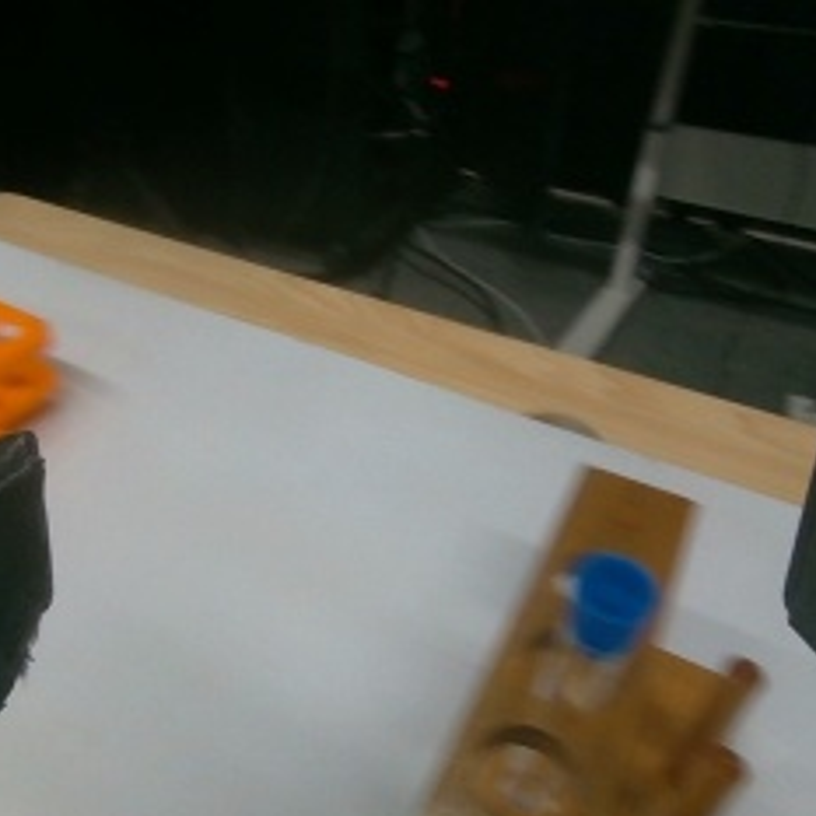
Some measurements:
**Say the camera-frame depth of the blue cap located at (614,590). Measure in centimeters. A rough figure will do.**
15 cm

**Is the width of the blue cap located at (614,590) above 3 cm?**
no

